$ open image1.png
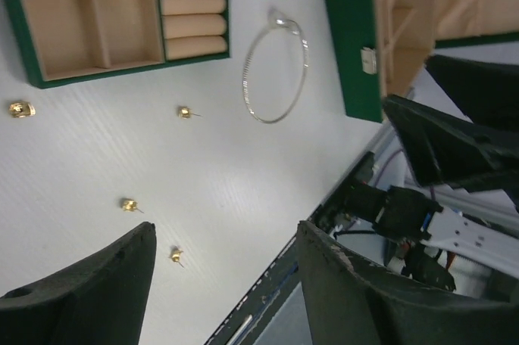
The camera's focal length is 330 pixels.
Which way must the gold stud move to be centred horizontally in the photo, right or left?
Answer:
Right
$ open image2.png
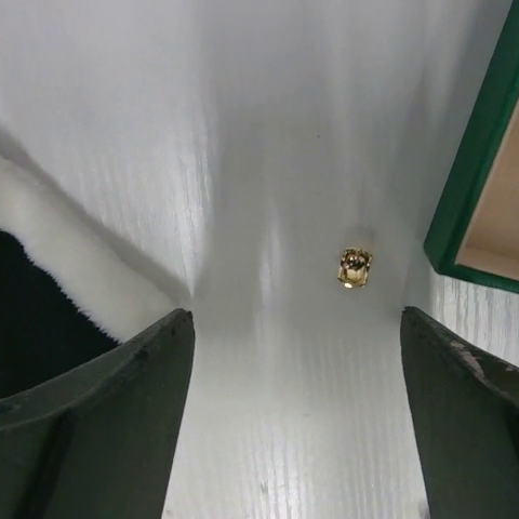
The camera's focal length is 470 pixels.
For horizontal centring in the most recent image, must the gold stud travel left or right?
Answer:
Left
